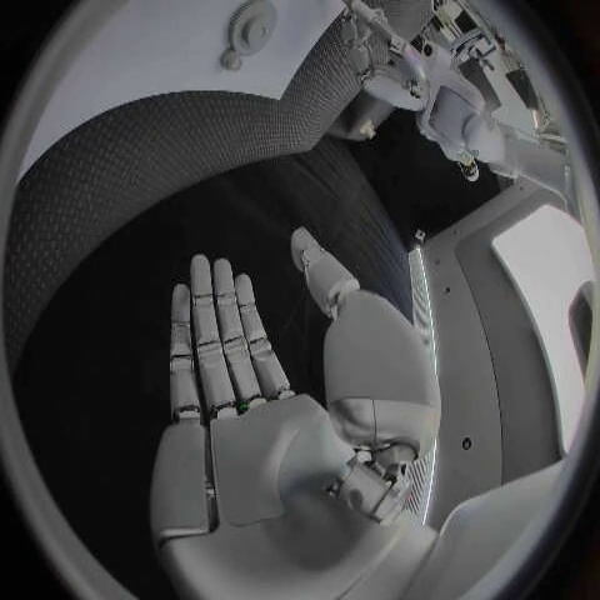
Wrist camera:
Relative to the camera, the spot at pixel (439, 266) is deeper than the spot at pixel (349, 234) by 0.65 m.
The distance from the camera to the spot at pixel (429, 234) is 2.48 m.
The spot at pixel (398, 189) is farther from the camera than the spot at pixel (239, 118) by 2.11 m.
Seen from the camera, the spot at pixel (418, 270) lies further off than the spot at pixel (360, 265) by about 1.03 m.
